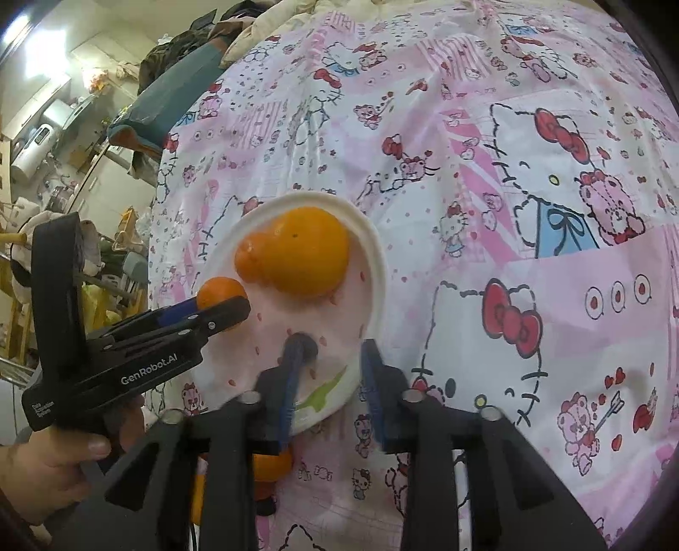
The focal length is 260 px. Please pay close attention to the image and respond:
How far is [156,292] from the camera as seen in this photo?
11.63 inches

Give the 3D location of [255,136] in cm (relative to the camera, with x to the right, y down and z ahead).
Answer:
(-10.5, -20.9, 32.3)

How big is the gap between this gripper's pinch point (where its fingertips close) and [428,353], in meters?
0.053

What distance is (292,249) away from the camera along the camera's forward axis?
0.163 m

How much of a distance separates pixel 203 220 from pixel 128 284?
188.6 cm

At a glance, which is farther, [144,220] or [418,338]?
[144,220]

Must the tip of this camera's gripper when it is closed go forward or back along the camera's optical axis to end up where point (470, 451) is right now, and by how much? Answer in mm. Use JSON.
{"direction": "back", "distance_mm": 75}

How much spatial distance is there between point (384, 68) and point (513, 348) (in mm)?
343

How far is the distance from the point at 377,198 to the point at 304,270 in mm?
87

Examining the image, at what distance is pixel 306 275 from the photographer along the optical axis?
16.4 cm

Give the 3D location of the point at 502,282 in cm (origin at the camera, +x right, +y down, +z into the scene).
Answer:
(9.9, 0.0, 12.5)

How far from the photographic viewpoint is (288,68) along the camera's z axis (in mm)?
355

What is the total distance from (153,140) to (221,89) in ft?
0.520

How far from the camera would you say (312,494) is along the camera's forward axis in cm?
14.2

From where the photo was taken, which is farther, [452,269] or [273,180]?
[273,180]

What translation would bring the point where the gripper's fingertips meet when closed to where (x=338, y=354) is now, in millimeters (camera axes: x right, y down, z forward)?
(6, 12, 42)

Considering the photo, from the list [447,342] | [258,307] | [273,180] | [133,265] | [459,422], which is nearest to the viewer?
[459,422]

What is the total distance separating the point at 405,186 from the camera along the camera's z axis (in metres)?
0.189

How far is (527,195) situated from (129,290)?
2.167 m

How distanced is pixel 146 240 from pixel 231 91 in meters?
1.738

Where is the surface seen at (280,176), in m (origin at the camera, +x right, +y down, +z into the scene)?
(-0.053, -0.116, 0.267)

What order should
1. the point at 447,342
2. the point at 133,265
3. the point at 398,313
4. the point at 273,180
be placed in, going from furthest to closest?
the point at 133,265 > the point at 273,180 > the point at 398,313 > the point at 447,342

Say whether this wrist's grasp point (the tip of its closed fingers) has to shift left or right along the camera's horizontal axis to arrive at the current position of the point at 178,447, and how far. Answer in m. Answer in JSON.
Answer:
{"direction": "left", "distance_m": 0.041}

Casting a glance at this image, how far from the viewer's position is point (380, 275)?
0.510ft

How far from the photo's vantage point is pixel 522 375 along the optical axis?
10.9cm

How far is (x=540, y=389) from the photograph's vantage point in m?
0.102

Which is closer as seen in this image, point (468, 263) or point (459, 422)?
point (459, 422)
